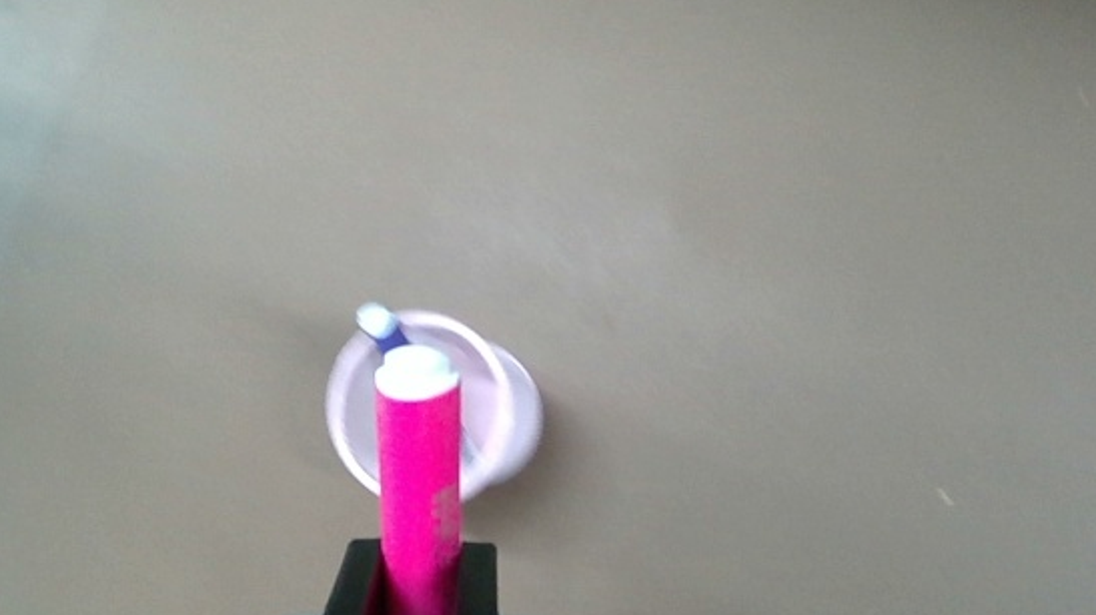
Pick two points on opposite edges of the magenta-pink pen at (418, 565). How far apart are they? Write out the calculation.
Real size ≈ 1.3 cm
Edges: (384, 567), (454, 564)
Apparent size = √((454 - 384)² + (567 - 564)²) = 70 px
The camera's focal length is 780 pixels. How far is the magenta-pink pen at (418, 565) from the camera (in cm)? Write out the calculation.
Distance from the camera = focal length · real size / apparent size = 780 · 1.3 / 70 = 14.5 cm
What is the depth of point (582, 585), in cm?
42.8
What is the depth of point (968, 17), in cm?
41.9
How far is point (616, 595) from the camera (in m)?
0.422
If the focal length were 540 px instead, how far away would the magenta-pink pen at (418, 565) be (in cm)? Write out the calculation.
Distance from the camera = focal length · real size / apparent size = 540 · 1.3 / 70 = 10.0 cm
